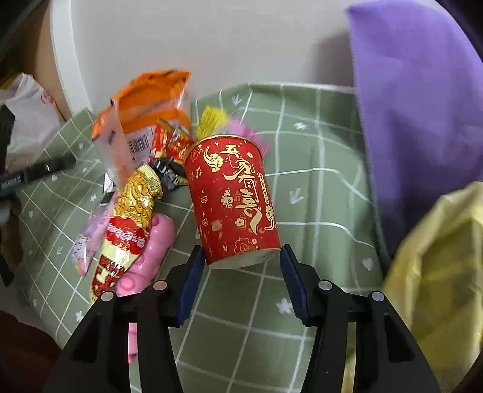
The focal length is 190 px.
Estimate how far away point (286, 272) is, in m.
0.098
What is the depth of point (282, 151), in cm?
19.1
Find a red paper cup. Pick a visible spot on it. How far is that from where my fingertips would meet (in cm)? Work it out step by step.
Where the fingertips would meet: at (243, 253), depth ~ 12.9 cm
Red paper cup: at (234, 199), depth ~ 10.6 cm
Ahead = object depth - fingertip depth = 10.6 - 12.9 = -2.3 cm
Right of the fingertips ~ -0.5 cm
Down from the fingertips ~ -3.8 cm
Total distance = sqrt(ahead**2 + right**2 + down**2) = sqrt((-2.3)**2 + (-0.5)**2 + (-3.8)**2) = 4.5 cm
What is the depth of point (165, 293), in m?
0.069
